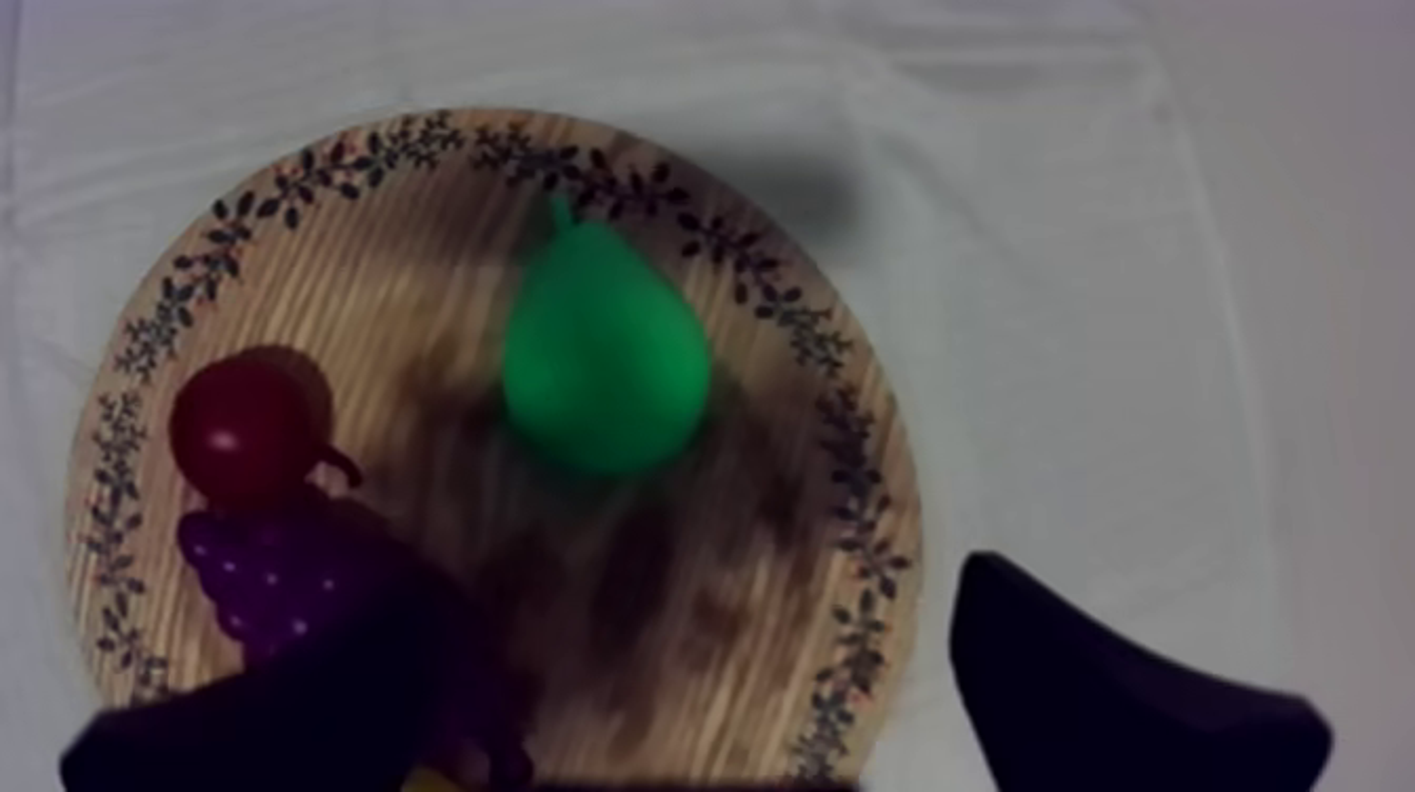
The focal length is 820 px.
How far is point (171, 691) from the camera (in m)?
0.220
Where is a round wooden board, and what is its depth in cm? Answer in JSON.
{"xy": [704, 586], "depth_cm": 27.4}
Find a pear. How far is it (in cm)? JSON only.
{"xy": [607, 361], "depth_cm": 22.3}
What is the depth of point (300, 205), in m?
0.243
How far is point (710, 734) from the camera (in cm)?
26.8
